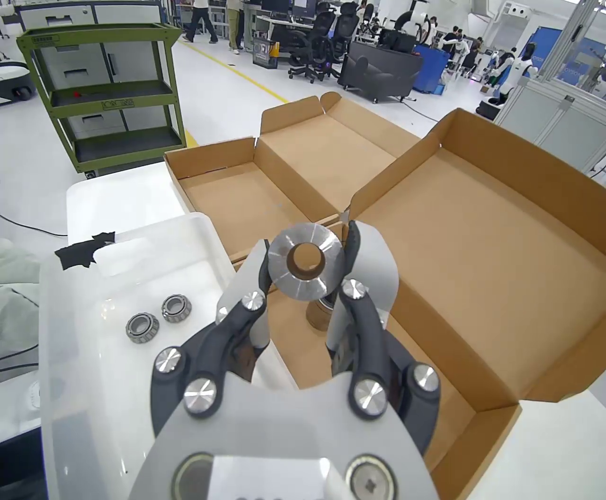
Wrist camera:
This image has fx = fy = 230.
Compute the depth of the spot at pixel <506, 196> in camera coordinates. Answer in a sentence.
The estimated depth of the spot at pixel <506, 196> from the camera is 29.9 cm.
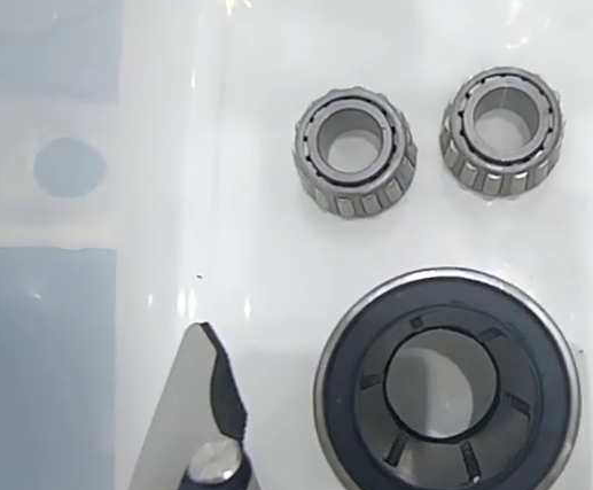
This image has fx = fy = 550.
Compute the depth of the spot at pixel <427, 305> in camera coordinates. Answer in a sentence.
The estimated depth of the spot at pixel <427, 305> from the camera is 11.0 cm.
